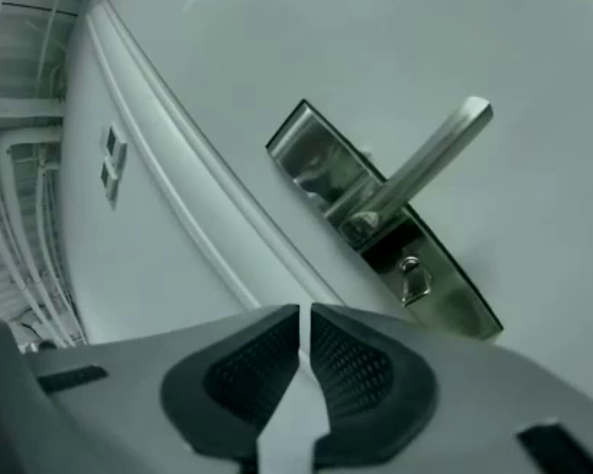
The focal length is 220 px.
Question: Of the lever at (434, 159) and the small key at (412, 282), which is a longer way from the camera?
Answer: the small key

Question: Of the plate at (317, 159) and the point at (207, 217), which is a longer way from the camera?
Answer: the point at (207, 217)

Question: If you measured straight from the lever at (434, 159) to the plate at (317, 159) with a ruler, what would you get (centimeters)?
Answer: roughly 11.7 centimeters

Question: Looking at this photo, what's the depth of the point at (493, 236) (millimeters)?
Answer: roughly 164 millimeters

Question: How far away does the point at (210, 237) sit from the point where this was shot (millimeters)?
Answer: roughly 299 millimeters

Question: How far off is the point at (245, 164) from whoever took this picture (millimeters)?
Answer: roughly 258 millimeters

